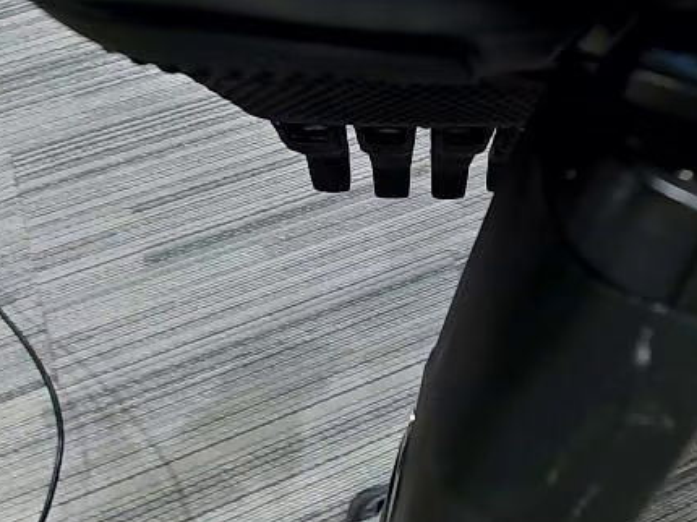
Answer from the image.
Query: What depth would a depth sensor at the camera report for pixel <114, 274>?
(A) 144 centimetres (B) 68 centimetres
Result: (B)
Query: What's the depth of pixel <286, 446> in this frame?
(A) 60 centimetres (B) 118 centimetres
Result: (A)
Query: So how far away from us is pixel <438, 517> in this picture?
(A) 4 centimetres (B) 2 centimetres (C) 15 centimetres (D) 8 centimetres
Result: (D)
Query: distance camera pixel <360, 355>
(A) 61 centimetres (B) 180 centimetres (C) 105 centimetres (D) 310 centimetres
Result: (A)
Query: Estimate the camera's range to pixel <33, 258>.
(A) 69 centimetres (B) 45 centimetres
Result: (A)
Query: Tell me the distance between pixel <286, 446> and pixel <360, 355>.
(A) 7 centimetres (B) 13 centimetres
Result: (B)
